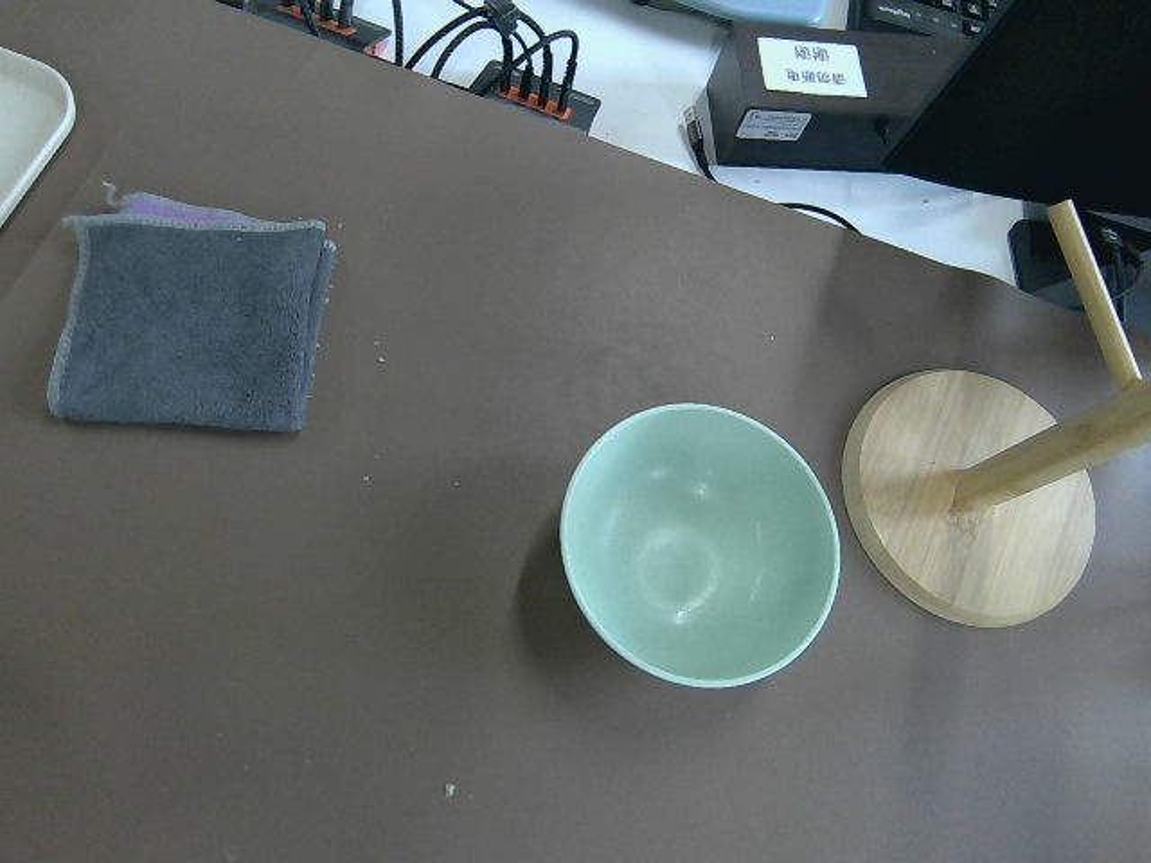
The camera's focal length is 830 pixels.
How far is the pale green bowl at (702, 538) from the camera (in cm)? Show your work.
Physical size ≈ 13.2 cm
Edges: (699, 405), (699, 685)
Size in the image = 685 - 405 = 280 px
Depth = focal length * physical size / size in the image = 830 * 13.2 / 280 = 39.1 cm
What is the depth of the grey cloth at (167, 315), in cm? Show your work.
Physical size ≈ 12.6 cm
Edges: (68, 304), (317, 332)
Size in the image = sqrt((317 - 68)^2 + (332 - 304)^2) = 251 px
Depth = focal length * physical size / size in the image = 830 * 12.6 / 251 = 41.7 cm
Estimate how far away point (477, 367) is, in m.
0.46
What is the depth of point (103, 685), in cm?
38.0
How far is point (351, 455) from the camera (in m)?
0.43
